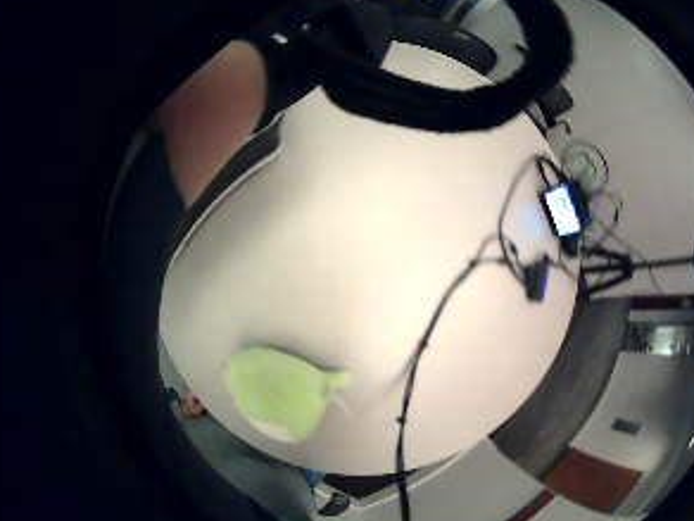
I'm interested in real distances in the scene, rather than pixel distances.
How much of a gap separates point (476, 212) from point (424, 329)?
0.715ft

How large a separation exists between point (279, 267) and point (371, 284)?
0.131 meters

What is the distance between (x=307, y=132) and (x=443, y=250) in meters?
0.302

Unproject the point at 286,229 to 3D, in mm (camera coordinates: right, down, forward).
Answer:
(-87, -43, 255)

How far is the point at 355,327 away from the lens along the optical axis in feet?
0.802

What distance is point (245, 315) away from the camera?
238 millimetres

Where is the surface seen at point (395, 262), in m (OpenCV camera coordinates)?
(0.070, 0.003, 0.254)

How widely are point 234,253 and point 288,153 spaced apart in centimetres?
17.4

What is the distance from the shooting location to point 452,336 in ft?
0.814

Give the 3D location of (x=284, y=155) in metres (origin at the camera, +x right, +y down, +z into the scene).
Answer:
(-0.109, -0.166, 0.264)

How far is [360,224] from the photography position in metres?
0.259

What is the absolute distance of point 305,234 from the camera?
25.5cm

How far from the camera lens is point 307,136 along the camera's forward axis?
0.884 feet

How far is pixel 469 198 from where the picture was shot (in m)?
0.256

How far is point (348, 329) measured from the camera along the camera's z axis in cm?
24.4

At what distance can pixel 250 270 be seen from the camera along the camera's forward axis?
0.805 feet

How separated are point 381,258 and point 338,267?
6.2cm

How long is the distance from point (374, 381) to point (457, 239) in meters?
0.260
